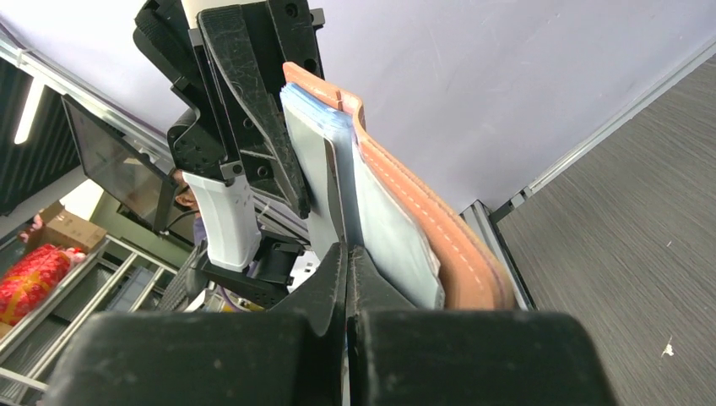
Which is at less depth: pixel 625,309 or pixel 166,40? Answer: Of pixel 625,309 and pixel 166,40, the camera is closer to pixel 166,40.
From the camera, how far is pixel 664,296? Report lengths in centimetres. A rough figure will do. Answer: Pixel 664,296 has a depth from the camera of 38 centimetres.
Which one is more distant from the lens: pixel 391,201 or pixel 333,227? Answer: Looking at pixel 391,201 and pixel 333,227, the one further back is pixel 333,227.
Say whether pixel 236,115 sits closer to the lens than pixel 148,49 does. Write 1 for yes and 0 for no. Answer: 1
